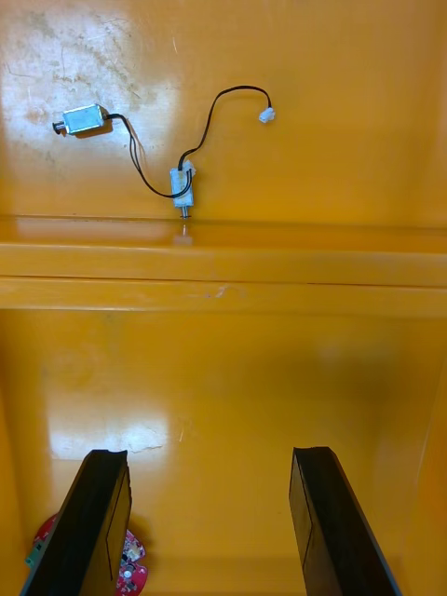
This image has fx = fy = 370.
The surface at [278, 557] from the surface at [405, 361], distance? Around 18.9 centimetres
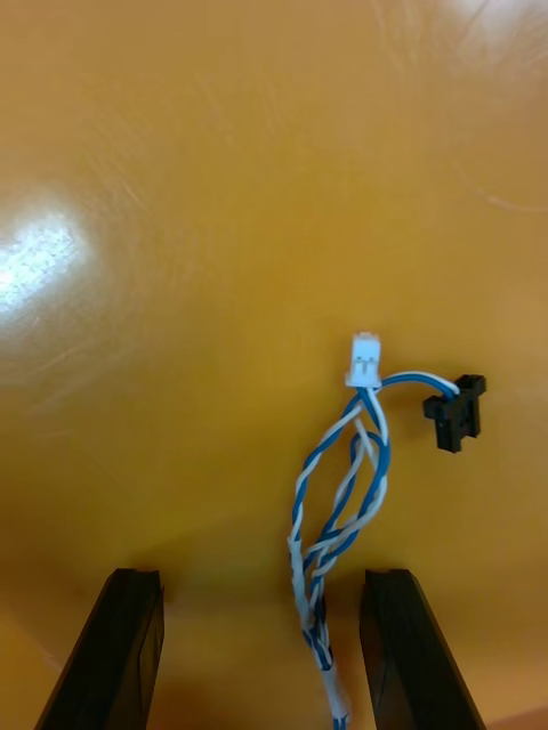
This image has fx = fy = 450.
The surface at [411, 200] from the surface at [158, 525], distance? Around 8.2 centimetres
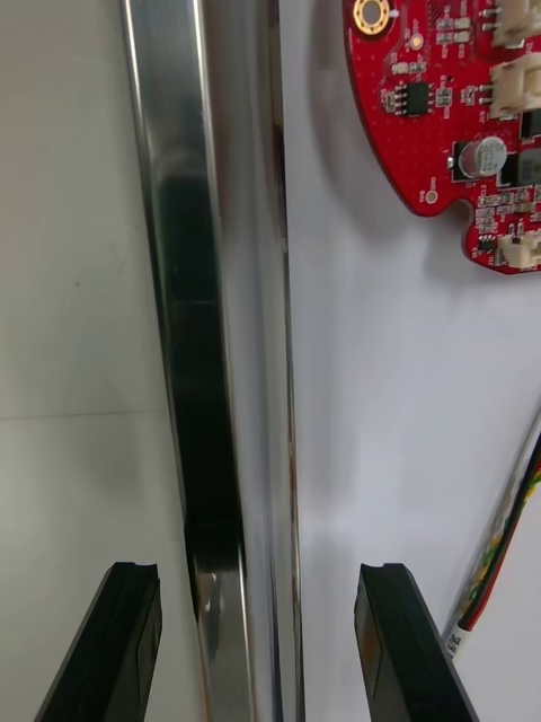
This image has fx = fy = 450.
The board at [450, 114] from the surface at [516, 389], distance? Around 6.7 centimetres
